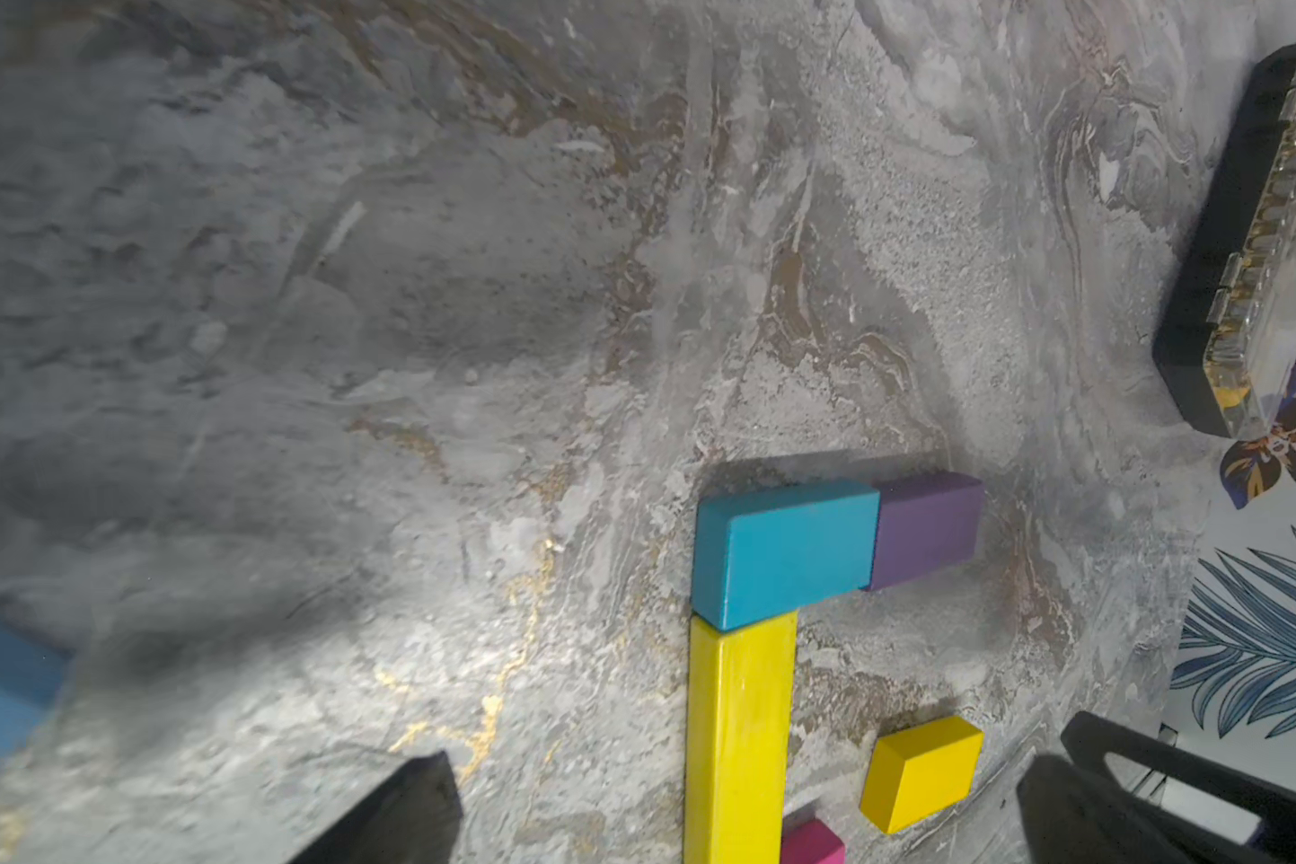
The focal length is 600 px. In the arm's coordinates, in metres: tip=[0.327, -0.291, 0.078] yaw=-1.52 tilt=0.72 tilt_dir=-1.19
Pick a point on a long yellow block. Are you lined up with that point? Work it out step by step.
Long yellow block: at (737, 762)
Where the gripper would land if it went straight down: (565, 625)
Offset right in the picture ~ 0.041 m
Offset up in the picture ~ -0.049 m
Picture right, in the arm's axes = (cos(yaw), sin(yaw)) = (cos(-1.52), sin(-1.52)) = (0.051, -0.999)
Picture up, in the arm's axes = (-sin(yaw), cos(yaw)) = (0.999, 0.051)
Move = offset right * picture right + offset up * picture up = 0.041 * (0.051, -0.999) + (-0.049) * (0.999, 0.051) = (-0.047, -0.043) m
Goal = tip + move = (0.327, -0.291) + (-0.047, -0.043) = (0.280, -0.334) m
Length of the move = sqrt((-0.047)**2 + (-0.043)**2) = 0.064 m
Lined up (within 0.02 m)? 0.064 >= 0.02, so no
